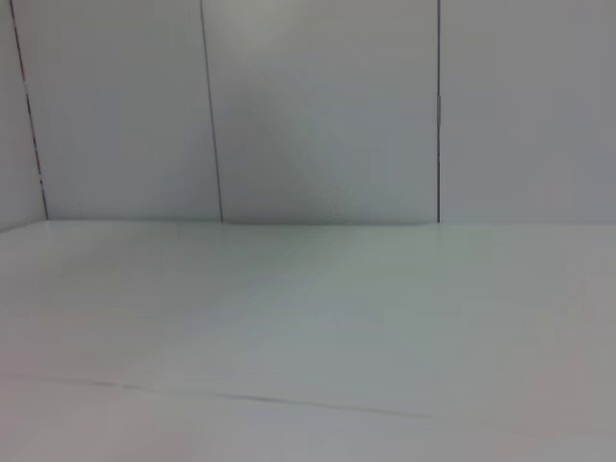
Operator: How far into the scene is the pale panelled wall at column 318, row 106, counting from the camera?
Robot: Approximately 38 inches.
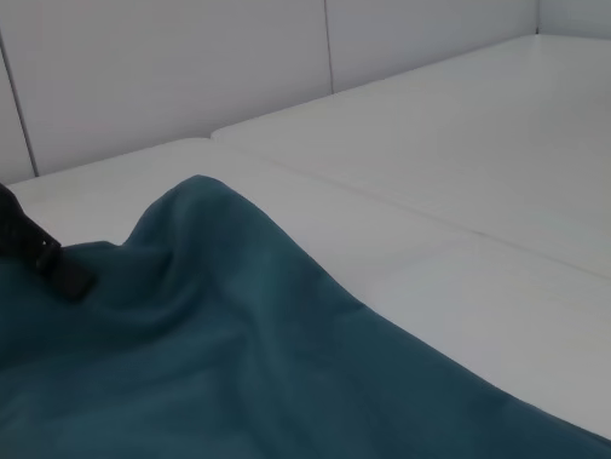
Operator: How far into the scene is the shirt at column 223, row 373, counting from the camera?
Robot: Approximately 15 inches.
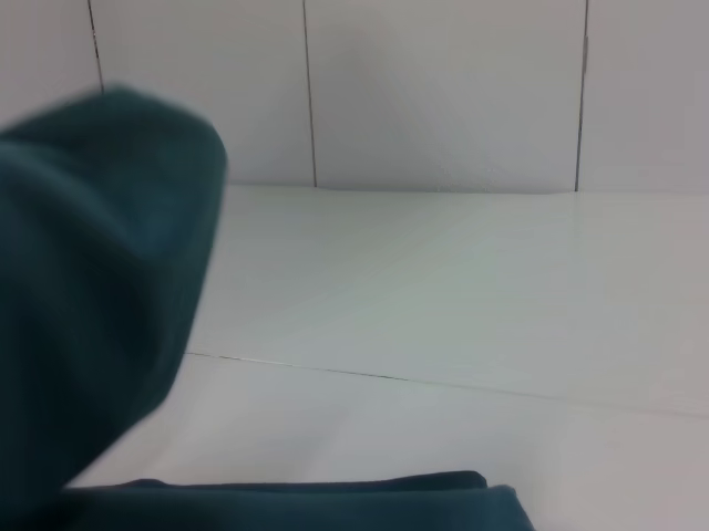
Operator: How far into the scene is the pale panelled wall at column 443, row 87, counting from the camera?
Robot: Approximately 37 inches.
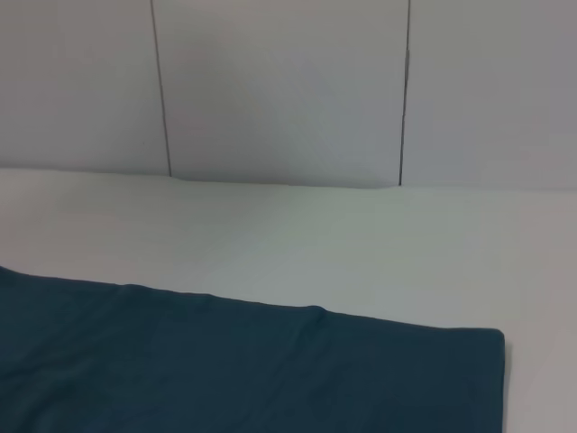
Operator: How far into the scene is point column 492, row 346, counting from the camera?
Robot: Approximately 17 inches.
